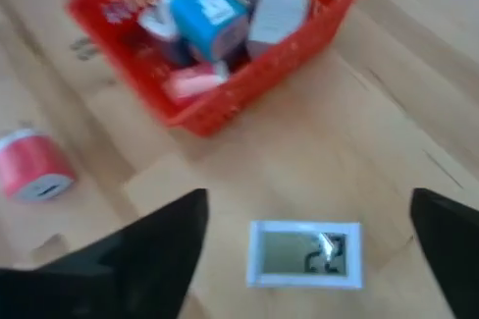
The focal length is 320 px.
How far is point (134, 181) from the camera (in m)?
0.204
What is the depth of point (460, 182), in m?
0.201
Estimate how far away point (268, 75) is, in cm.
19.7
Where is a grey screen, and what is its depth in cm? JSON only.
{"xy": [305, 255], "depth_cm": 17.5}
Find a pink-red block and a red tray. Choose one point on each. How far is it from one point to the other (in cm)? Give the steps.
Pink-red block: at (30, 162), depth ≈ 18.2 cm
Red tray: at (260, 64), depth ≈ 17.4 cm
Offset in the image plane ≈ 14.4 cm
Depth offset = 18.2 − 17.4 = 0.8 cm
Distance = √(offset in the image plane² + depth offset²) = √(14.4² + 0.8²) = 14.4 cm
